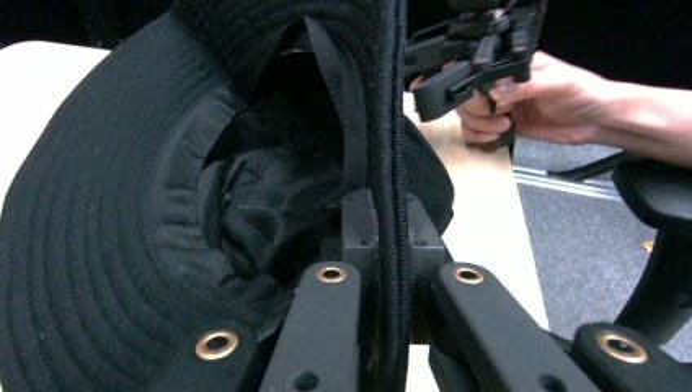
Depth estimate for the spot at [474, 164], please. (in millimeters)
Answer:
323 millimeters.
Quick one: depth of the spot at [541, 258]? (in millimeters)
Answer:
1073 millimeters.
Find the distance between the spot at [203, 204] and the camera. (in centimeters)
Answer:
22.2 centimeters.
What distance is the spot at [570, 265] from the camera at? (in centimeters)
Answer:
106.2 centimeters.
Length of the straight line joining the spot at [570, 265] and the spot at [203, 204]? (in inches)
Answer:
45.5 inches.
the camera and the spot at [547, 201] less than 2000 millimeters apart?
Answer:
Yes.
